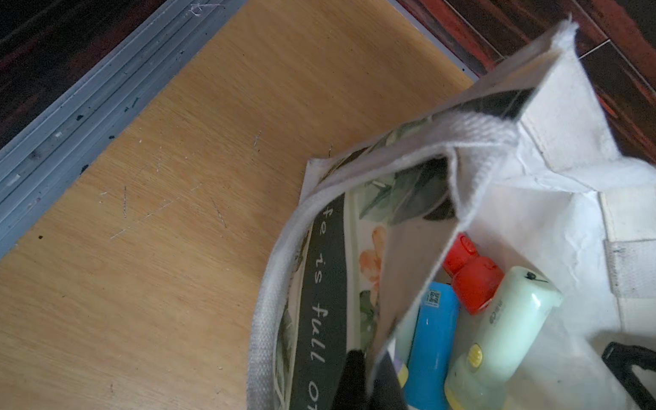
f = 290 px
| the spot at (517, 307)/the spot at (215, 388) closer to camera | spot at (517, 307) |
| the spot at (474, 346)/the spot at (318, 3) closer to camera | spot at (474, 346) |
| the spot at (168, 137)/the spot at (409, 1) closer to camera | spot at (168, 137) |
